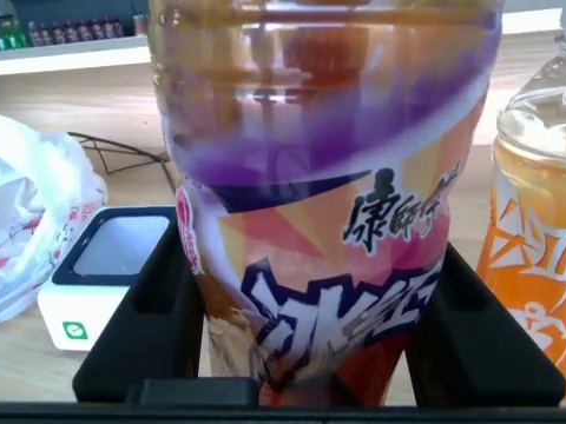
Any bottle in view?
yes
